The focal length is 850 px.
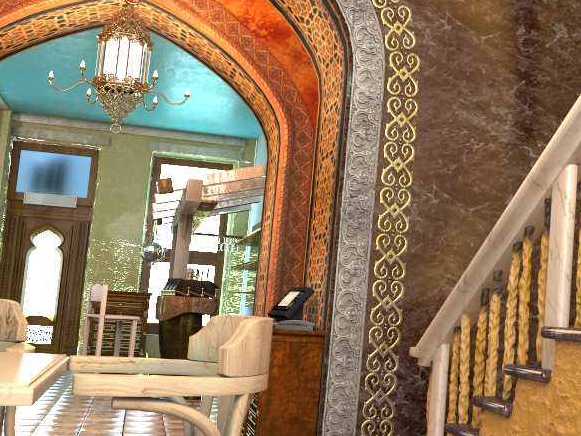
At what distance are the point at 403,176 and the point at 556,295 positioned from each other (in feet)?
8.99

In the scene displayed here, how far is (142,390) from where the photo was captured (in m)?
2.28

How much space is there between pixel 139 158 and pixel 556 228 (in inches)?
546

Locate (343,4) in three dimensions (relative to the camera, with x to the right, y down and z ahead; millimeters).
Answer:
(373, -1562, 6262)

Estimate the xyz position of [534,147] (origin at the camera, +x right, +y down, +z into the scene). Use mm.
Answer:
(1912, -557, 6519)

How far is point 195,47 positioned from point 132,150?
7102 mm

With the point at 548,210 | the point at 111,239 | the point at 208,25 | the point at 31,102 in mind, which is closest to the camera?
the point at 548,210

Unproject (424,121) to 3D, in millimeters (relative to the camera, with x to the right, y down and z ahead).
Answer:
(1009, -732, 6387)

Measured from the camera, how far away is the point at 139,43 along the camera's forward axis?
8.20 m

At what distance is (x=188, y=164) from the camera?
56.5ft

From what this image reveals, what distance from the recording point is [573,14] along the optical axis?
6670 mm

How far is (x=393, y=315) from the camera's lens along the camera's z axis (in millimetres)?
6212

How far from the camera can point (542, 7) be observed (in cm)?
663

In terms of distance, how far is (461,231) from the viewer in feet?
20.9

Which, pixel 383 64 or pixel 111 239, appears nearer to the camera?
pixel 383 64

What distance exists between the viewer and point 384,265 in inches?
245

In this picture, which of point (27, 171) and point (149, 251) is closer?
point (149, 251)

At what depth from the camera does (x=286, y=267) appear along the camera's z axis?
9.34m

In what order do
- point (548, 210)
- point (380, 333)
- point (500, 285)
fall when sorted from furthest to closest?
point (380, 333) > point (500, 285) > point (548, 210)

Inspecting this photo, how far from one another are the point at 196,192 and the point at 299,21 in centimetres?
343

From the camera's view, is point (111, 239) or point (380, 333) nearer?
point (380, 333)

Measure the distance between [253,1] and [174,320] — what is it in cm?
388

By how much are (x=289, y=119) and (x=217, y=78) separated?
3648 millimetres
